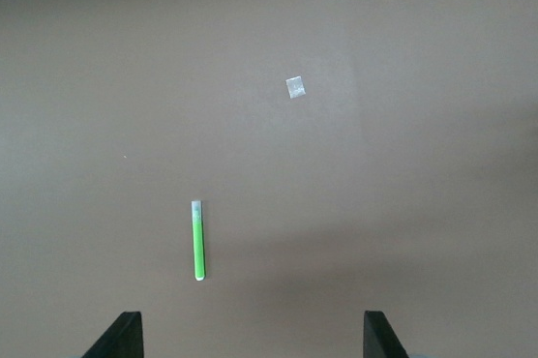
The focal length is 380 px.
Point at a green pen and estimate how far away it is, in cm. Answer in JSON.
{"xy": [197, 241], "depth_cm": 61.5}
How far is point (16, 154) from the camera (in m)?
0.641
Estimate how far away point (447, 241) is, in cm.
58.0
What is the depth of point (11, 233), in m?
0.654
